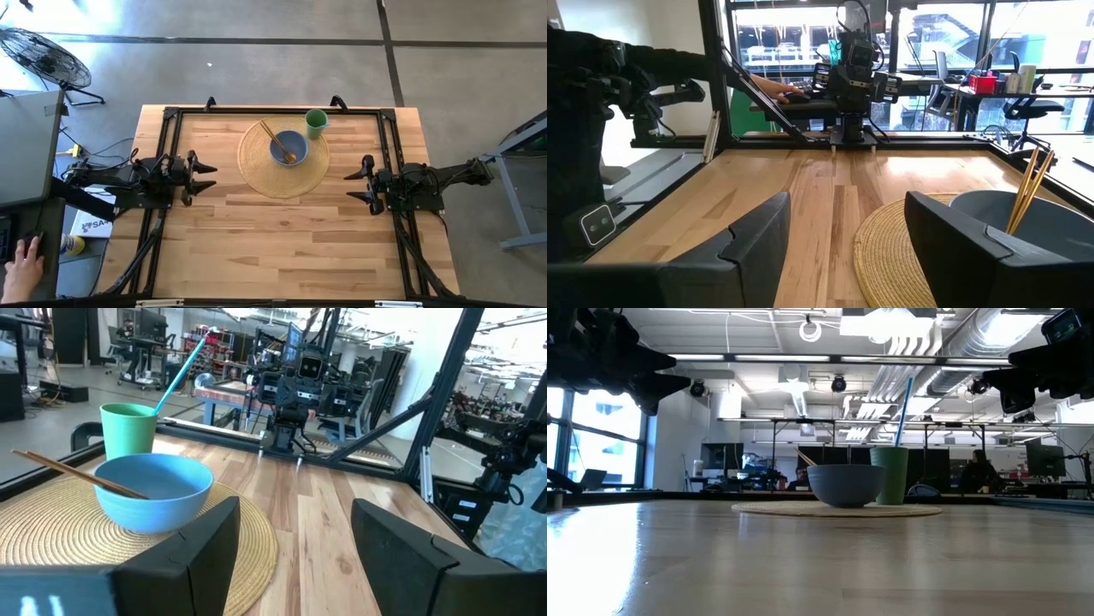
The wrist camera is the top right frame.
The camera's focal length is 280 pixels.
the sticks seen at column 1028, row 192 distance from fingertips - 13 inches.
